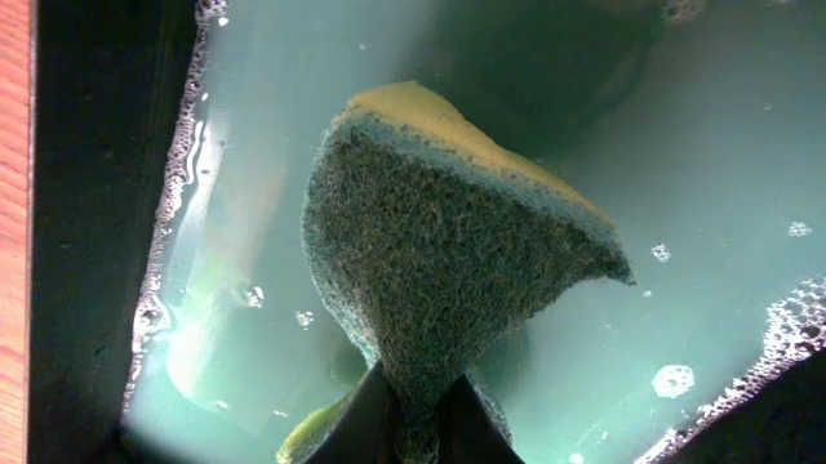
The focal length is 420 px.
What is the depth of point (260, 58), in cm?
10.4
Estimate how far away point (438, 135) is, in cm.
7.3
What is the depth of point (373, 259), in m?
0.078
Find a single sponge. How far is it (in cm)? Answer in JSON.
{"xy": [444, 245], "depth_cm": 7.2}
